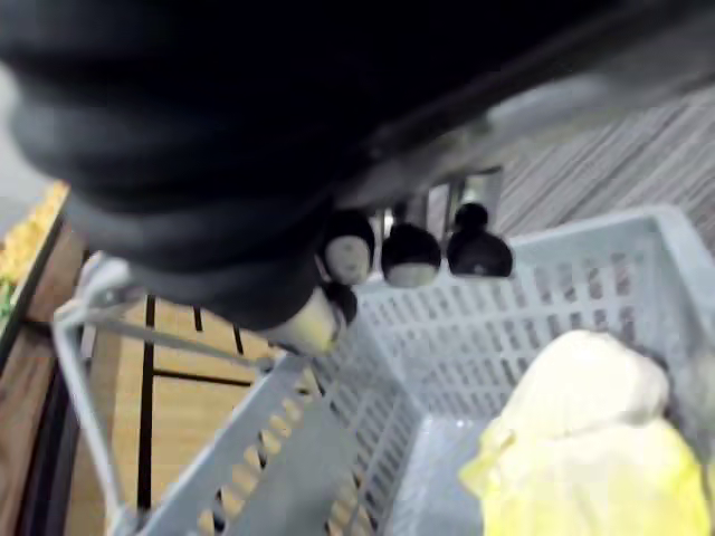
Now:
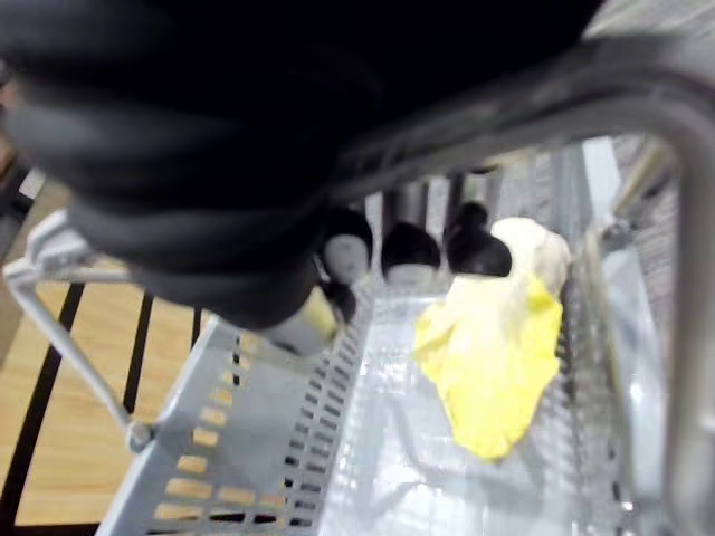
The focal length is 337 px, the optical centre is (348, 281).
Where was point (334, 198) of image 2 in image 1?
on the gripper
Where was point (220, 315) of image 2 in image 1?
on the gripper
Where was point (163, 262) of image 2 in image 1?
on the gripper
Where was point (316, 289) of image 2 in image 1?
on the gripper
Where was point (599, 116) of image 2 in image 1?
on the gripper
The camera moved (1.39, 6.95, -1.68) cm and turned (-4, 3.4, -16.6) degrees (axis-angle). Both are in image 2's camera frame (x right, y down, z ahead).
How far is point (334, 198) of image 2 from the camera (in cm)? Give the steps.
Match in image 1: it moves with the camera, so can't triangulate
Estimated depth ≈ 7.3 cm
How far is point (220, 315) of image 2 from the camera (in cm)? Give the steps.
Match in image 1: it moves with the camera, so can't triangulate
Estimated depth ≈ 7.8 cm
